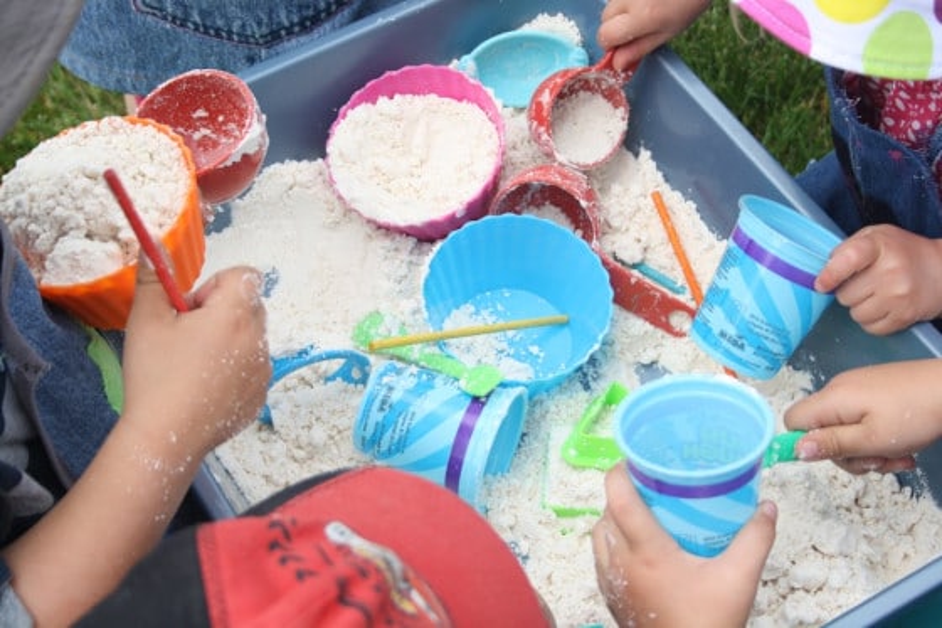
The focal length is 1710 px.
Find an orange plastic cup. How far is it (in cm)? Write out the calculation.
Location: (121, 283)
Opposite edges: (86, 322), (195, 169)
Span in the image = sqrt((195 - 86)^2 + (322 - 169)^2) = 188 px
Real span ≈ 10.3 cm
Depth = focal length * real span / span in the image = 1710 * 10.3 / 188 = 93.7 cm
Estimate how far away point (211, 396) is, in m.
0.876
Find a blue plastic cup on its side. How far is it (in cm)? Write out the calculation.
Location: (764, 288)
Opposite edges: (735, 371), (793, 211)
Span in the image = sqrt((793 - 735)^2 + (371 - 211)^2) = 170 px
Real span ≈ 9.7 cm
Depth = focal length * real span / span in the image = 1710 * 9.7 / 170 = 97.6 cm
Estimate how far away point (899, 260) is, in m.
0.968
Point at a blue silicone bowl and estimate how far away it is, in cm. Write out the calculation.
Location: (520, 292)
Opposite edges: (433, 253), (603, 339)
Span in the image = sqrt((603 - 433)^2 + (339 - 253)^2) = 191 px
Real span ≈ 12.1 cm
Depth = focal length * real span / span in the image = 1710 * 12.1 / 191 = 108.3 cm
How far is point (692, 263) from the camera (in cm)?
111.3
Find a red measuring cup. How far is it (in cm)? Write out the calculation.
Location: (589, 231)
Opposite edges: (523, 170), (685, 332)
Span in the image = sqrt((685 - 523)^2 + (332 - 170)^2) = 229 px
Real span ≈ 14.6 cm
Depth = focal length * real span / span in the image = 1710 * 14.6 / 229 = 109.0 cm
